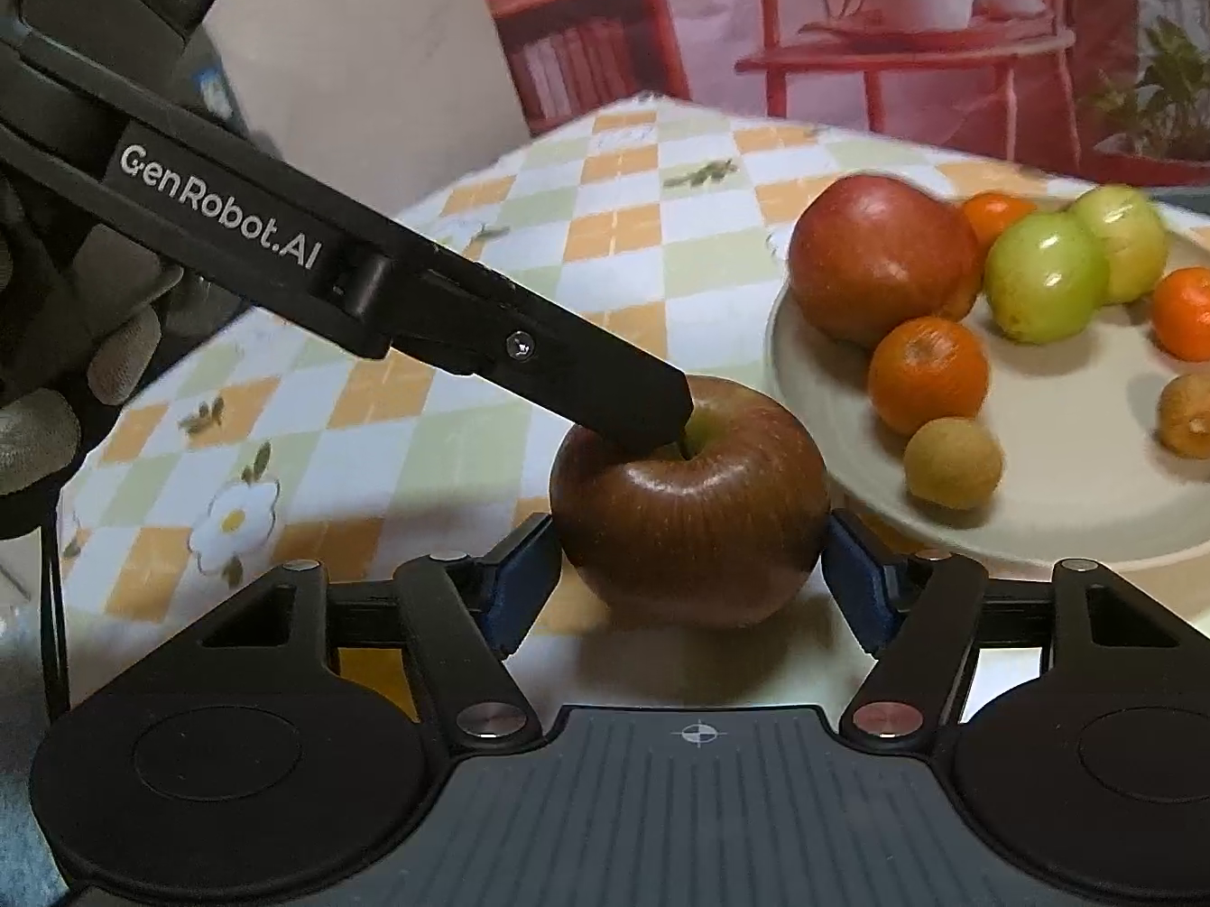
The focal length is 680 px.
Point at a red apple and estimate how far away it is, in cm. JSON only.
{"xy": [704, 533], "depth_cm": 12.0}
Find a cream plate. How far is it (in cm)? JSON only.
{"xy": [1090, 485], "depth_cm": 17.5}
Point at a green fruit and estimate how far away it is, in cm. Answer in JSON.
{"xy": [1045, 277], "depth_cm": 20.2}
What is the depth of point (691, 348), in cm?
27.4
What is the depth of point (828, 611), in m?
0.170
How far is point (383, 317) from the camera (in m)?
0.091
